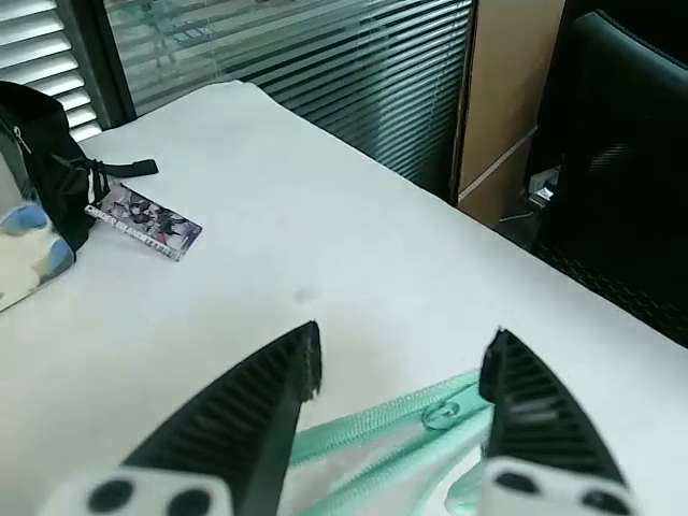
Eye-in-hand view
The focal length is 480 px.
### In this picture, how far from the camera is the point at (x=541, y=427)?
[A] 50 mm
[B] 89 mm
B

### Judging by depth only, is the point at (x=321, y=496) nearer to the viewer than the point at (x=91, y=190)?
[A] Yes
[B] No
A

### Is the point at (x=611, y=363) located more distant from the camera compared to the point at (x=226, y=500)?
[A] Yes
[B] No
A

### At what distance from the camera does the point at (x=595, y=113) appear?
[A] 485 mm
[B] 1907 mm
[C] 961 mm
A

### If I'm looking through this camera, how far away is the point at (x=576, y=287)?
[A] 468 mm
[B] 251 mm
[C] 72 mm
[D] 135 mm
A

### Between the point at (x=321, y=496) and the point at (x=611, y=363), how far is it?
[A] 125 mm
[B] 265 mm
B

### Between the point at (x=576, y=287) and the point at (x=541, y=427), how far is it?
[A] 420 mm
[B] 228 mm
A

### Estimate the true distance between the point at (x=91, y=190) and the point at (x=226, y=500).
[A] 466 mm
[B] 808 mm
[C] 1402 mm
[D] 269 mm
A

